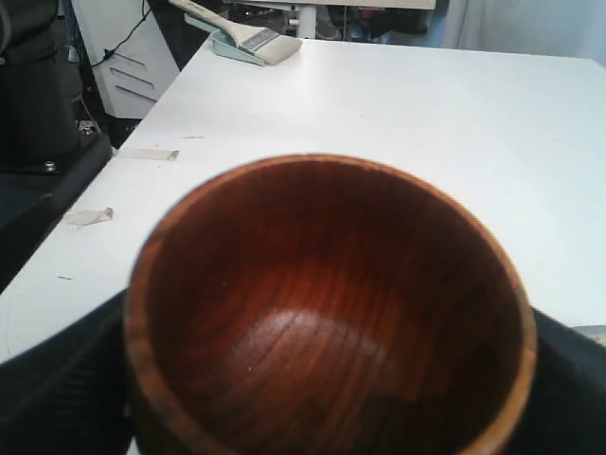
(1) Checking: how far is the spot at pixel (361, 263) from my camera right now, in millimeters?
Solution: 126mm
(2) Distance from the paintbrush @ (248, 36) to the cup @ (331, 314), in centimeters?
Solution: 72.0cm
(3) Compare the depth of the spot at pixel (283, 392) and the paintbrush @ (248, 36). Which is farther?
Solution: The paintbrush @ (248, 36)
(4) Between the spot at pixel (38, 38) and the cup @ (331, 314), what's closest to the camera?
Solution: The cup @ (331, 314)
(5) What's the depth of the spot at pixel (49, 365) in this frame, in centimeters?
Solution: 7.4cm
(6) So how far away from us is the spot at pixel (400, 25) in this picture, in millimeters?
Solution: 2778mm
